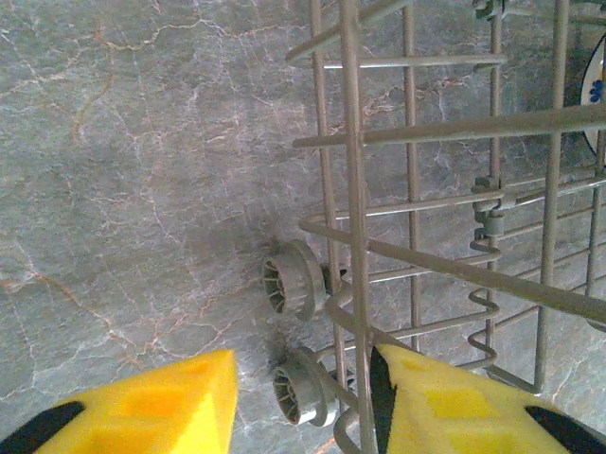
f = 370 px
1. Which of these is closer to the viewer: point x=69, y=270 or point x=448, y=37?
point x=69, y=270
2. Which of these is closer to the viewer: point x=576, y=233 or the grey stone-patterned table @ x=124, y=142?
the grey stone-patterned table @ x=124, y=142
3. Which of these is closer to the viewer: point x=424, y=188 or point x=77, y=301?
point x=77, y=301
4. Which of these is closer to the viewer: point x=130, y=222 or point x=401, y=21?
point x=130, y=222
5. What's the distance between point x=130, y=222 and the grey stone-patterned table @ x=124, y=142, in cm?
3.1 cm
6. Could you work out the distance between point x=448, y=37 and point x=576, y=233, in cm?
20.5 cm
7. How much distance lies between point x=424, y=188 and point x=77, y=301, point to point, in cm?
18.4 cm
